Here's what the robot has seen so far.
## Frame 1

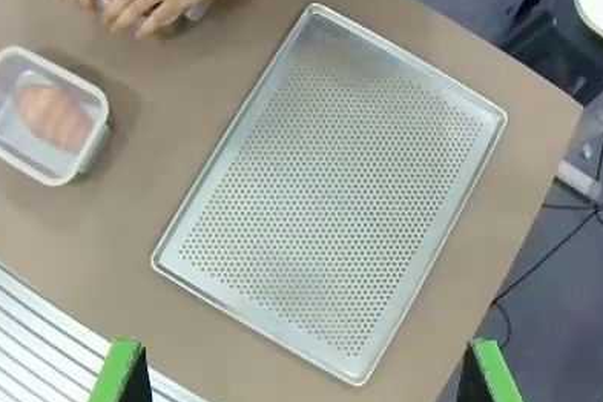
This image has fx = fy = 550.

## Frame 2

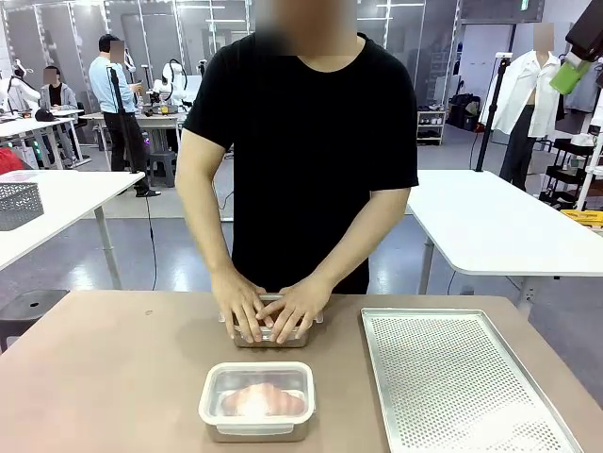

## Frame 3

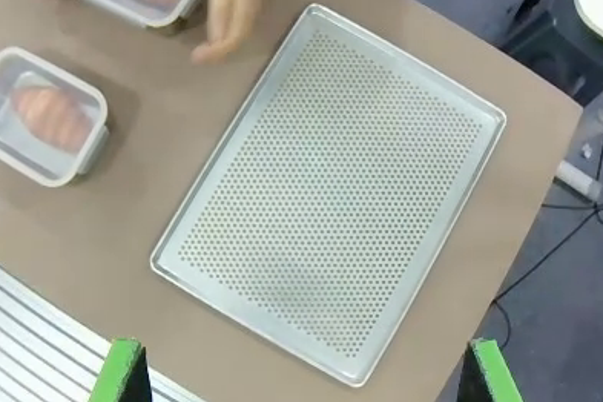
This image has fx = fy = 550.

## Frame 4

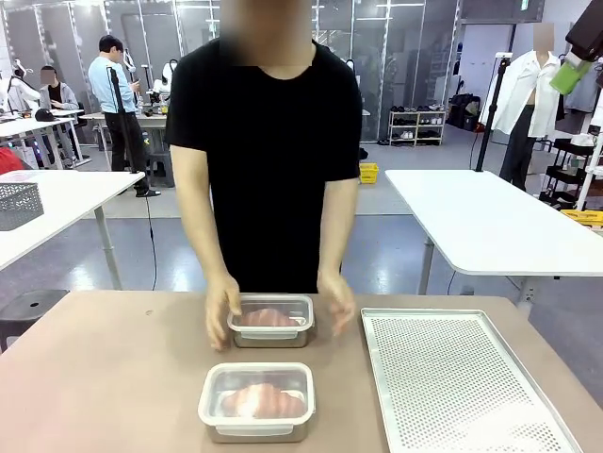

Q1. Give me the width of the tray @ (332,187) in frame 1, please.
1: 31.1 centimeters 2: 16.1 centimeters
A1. 1: 31.1 centimeters

